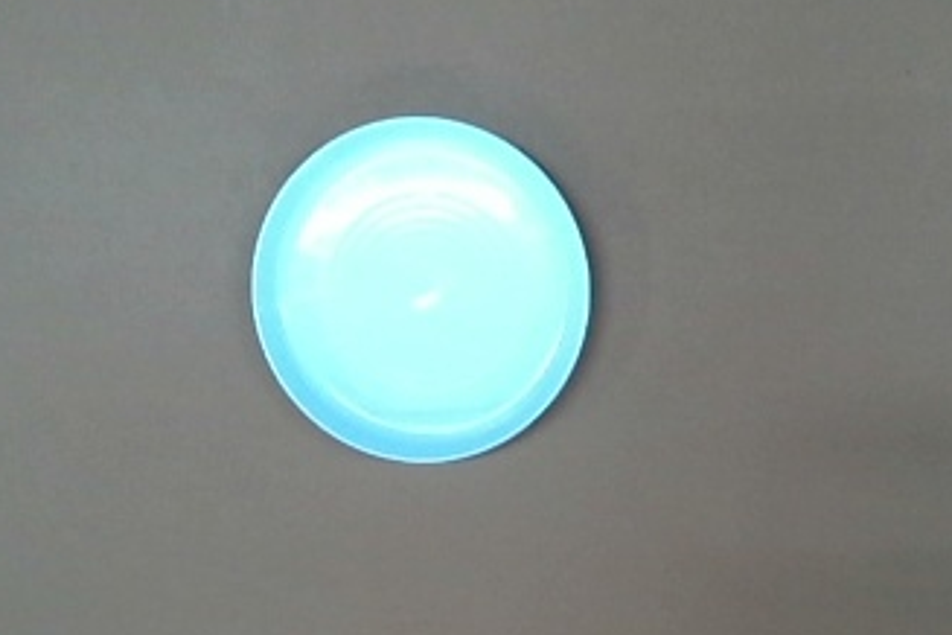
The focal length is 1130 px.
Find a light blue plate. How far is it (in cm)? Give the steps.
Position in the image: (423, 298)
Edges: (422, 117), (422, 461)
Apparent size = 461 − 117 = 344 px
Physical size ≈ 18.5 cm
Depth = focal length × physical size ÷ apparent size = 1130 × 18.5 ÷ 344 = 60.8 cm
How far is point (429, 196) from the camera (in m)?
0.611
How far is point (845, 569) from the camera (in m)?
0.641
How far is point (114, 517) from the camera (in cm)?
65.9
